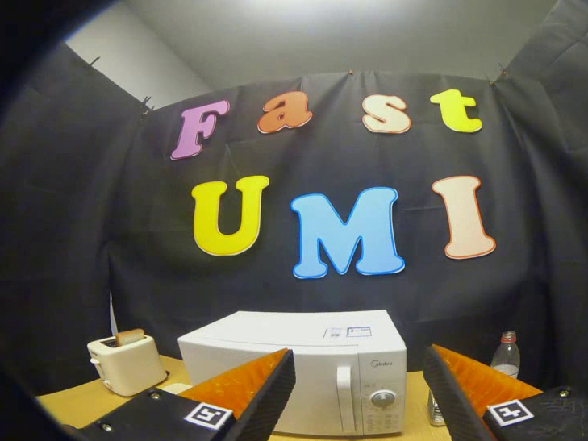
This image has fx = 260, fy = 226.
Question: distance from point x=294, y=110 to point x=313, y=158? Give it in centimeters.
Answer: 29.6 cm

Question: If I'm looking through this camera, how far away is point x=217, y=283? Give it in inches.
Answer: 34.5 in

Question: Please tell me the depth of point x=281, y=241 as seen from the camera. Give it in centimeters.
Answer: 86.3 cm

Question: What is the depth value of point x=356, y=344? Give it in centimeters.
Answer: 35.2 cm

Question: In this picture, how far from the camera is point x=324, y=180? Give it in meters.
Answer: 0.880 m

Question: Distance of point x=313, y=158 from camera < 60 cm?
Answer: nope

